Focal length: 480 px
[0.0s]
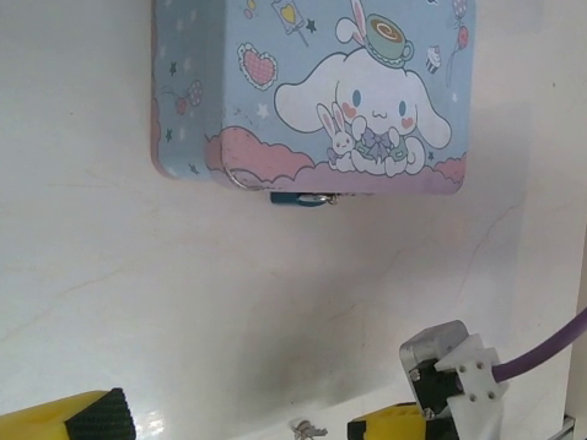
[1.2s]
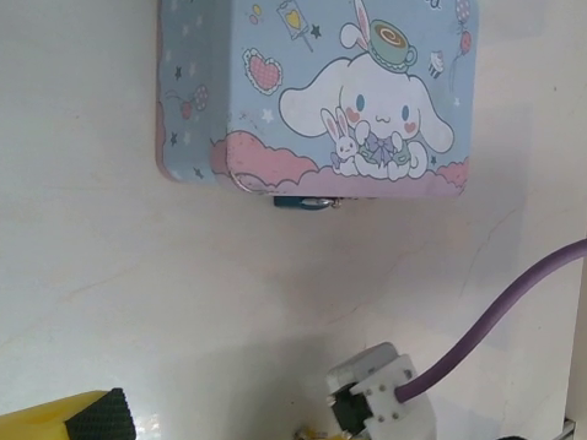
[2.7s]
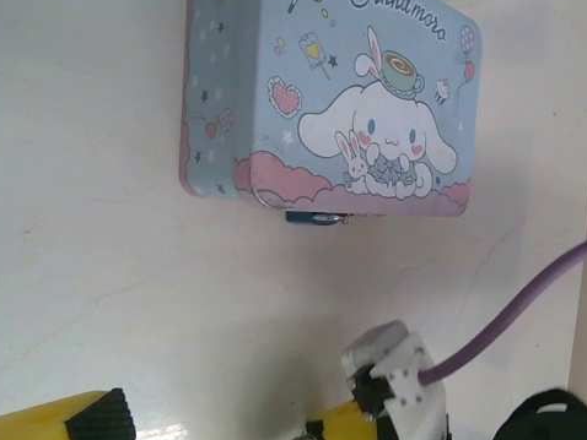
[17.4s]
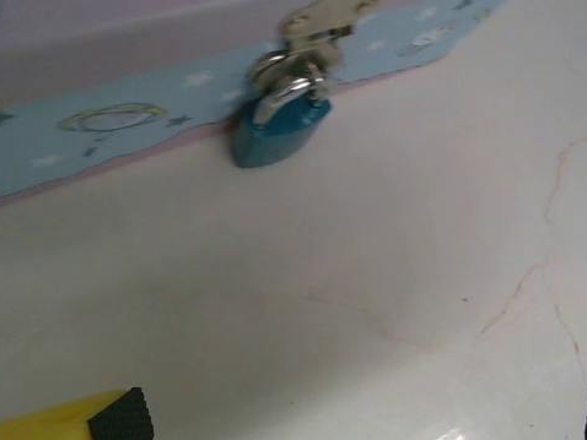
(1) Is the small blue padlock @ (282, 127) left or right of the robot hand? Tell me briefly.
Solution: Hmm, left.
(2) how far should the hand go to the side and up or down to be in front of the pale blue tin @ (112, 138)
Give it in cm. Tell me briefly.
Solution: Shift 5.8 centimeters to the left and 4.3 centimeters up.
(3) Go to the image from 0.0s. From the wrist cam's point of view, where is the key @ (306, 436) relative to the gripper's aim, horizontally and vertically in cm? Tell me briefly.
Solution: Adjust 4.0 centimeters to the left and 20.6 centimeters down.
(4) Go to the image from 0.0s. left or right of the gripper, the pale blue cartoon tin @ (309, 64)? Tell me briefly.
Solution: left
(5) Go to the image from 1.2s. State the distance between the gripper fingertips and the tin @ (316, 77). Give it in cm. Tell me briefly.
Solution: I estimate 16.3 centimeters.
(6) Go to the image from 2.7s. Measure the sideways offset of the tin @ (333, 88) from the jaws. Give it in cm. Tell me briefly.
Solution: It's 1.6 centimeters to the left.
